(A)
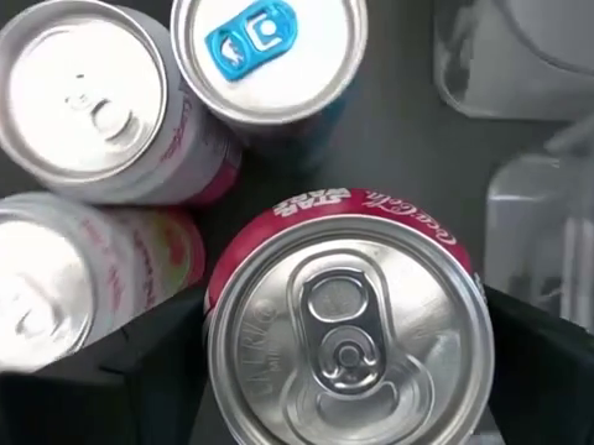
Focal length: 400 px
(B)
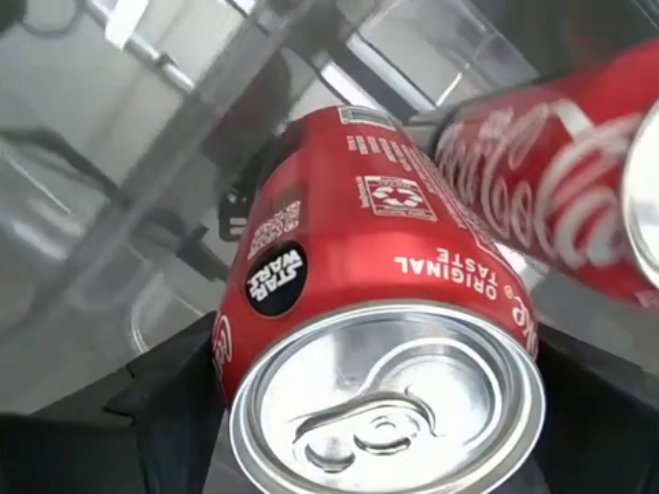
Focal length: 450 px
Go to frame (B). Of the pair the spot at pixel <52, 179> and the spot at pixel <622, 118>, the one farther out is the spot at pixel <52, 179>.
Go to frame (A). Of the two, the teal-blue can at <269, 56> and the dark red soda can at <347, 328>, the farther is the teal-blue can.
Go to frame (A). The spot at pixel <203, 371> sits 3.5 in from the camera.
